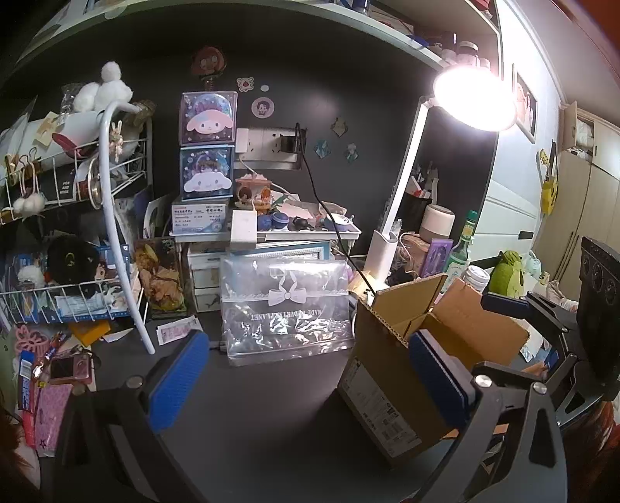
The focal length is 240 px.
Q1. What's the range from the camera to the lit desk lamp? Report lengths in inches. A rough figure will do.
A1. 10

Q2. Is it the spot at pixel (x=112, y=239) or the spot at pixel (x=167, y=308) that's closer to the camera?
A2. spot at pixel (x=112, y=239)

